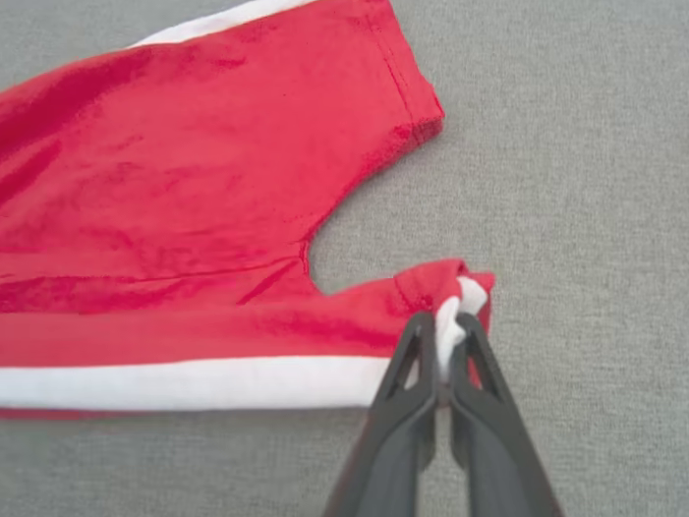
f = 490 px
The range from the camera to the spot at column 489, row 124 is 271 millimeters.
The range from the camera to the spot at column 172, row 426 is 234 millimeters.
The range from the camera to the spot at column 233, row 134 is 288 millimeters.
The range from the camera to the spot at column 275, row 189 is 266 millimeters.
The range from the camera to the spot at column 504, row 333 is 219 millimeters.
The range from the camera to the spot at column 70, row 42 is 373 millimeters.
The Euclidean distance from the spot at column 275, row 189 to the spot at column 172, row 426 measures 125 millimeters.
